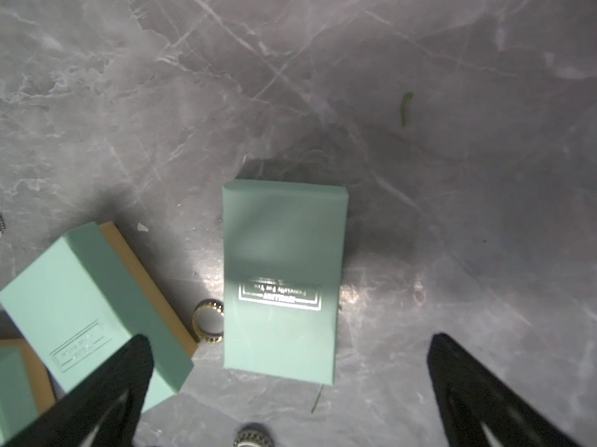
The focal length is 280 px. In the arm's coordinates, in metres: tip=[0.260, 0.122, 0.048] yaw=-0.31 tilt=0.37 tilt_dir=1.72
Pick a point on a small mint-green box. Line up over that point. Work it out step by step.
Small mint-green box: at (76, 303)
Where the gripper would land: (292, 313)
Offset right in the picture ~ -0.093 m
Offset up in the picture ~ 0.001 m
Picture right, in the arm's axes = (cos(yaw), sin(yaw)) = (cos(-0.31), sin(-0.31)) = (0.952, -0.305)
Picture up, in the arm's axes = (-sin(yaw), cos(yaw)) = (0.305, 0.952)
Move = offset right * picture right + offset up * picture up = -0.093 * (0.952, -0.305) + 0.001 * (0.305, 0.952) = (-0.088, 0.029) m
Target = tip + move = (0.260, 0.122) + (-0.088, 0.029) = (0.172, 0.151) m
Length of the move = sqrt((-0.088)**2 + 0.029**2) = 0.093 m
Already lined up (within 0.02 m)? 0.093 >= 0.02, so no
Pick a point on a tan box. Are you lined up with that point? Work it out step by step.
Tan box: at (40, 397)
Where the gripper would land: (292, 313)
Offset right in the picture ~ -0.146 m
Offset up in the picture ~ -0.069 m
Picture right, in the arm's axes = (cos(yaw), sin(yaw)) = (cos(-0.31), sin(-0.31)) = (0.952, -0.305)
Picture up, in the arm's axes = (-sin(yaw), cos(yaw)) = (0.305, 0.952)
Move = offset right * picture right + offset up * picture up = -0.146 * (0.952, -0.305) + (-0.069) * (0.305, 0.952) = (-0.160, -0.021) m
Target = tip + move = (0.260, 0.122) + (-0.160, -0.021) = (0.100, 0.101) m
Length of the move = sqrt((-0.160)**2 + (-0.021)**2) = 0.161 m
Lined up (within 0.02 m)? 0.161 >= 0.02, so no
